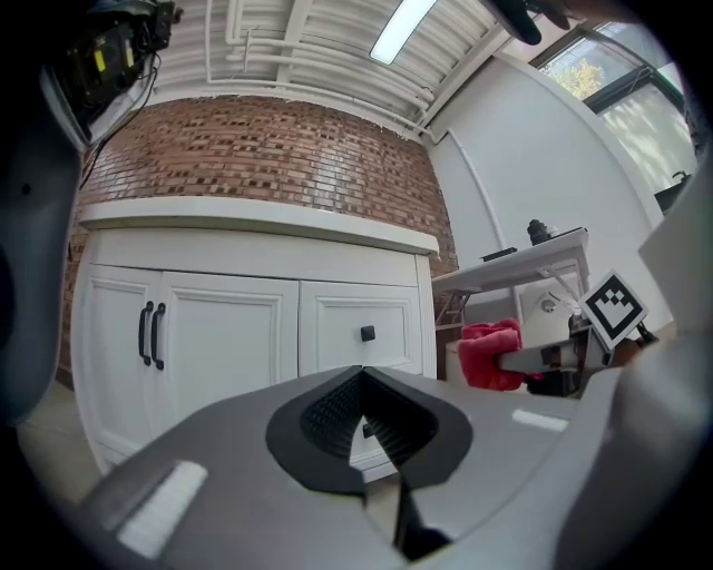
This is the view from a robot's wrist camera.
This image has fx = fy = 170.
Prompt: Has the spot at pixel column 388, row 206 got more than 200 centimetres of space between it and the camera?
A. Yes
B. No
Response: B

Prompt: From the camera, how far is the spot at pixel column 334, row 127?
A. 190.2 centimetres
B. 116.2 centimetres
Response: B

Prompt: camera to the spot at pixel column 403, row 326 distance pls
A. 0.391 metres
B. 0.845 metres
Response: A

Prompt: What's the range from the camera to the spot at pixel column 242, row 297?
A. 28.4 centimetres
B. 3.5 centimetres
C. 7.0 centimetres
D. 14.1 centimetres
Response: A

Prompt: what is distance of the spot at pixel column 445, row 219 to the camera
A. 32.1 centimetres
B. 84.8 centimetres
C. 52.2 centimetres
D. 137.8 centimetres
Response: D

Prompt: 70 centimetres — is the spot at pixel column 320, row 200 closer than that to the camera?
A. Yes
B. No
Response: B

